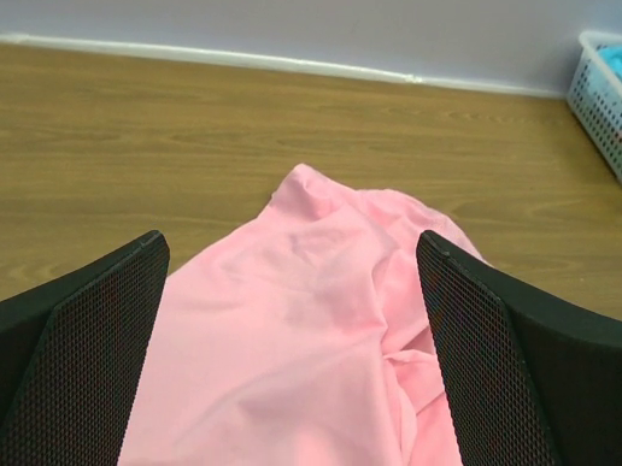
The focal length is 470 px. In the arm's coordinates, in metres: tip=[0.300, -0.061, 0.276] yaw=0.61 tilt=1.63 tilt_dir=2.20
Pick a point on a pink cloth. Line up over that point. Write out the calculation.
Pink cloth: at (291, 357)
Where the gripper would land: (224, 452)
Gap right in the image: about 0.047 m
Gap up in the image: about 0.074 m
Image right, in the arm's axes = (cos(yaw), sin(yaw)) = (cos(0.61), sin(0.61)) = (0.820, 0.573)
Image up, in the arm's axes = (-sin(yaw), cos(yaw)) = (-0.573, 0.820)
Move = gap right * image right + gap up * image up = 0.047 * (0.820, 0.573) + 0.074 * (-0.573, 0.820) = (-0.004, 0.088) m
Target = tip + move = (0.300, -0.061) + (-0.004, 0.088) = (0.296, 0.027) m
Length of the move = sqrt((-0.004)^2 + 0.088^2) = 0.088 m
Already lined up (within 0.02 m)? 0.088 >= 0.02, so no
